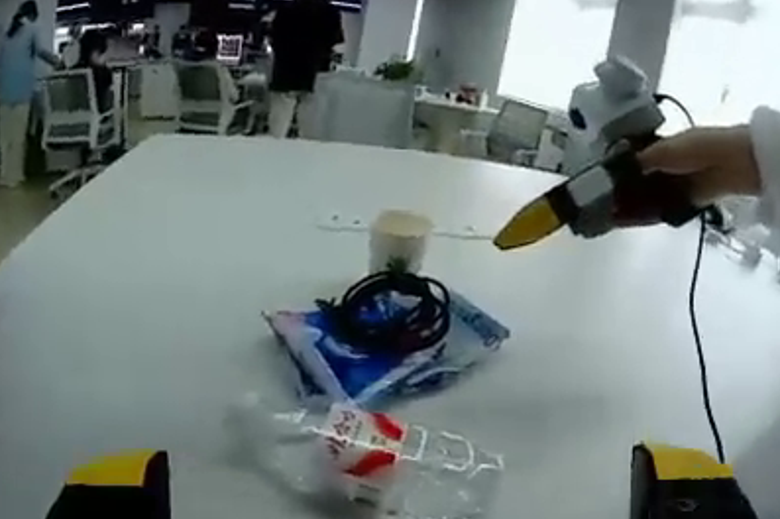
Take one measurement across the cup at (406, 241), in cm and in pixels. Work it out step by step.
Physical size ≈ 6.1 cm
Edges: (370, 241), (427, 241)
Size in pixels = 427 − 370 = 57 px
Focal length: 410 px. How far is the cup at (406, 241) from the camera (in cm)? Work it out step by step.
Distance from the camera = focal length × physical size ÷ size in pixels = 410 × 6.1 ÷ 57 = 43.9 cm
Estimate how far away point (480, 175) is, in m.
1.080
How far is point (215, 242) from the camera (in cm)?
50.4
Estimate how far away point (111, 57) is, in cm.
244.6
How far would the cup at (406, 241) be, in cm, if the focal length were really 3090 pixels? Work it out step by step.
Distance from the camera = focal length × physical size ÷ size in pixels = 3090 × 6.1 ÷ 57 = 330.7 cm
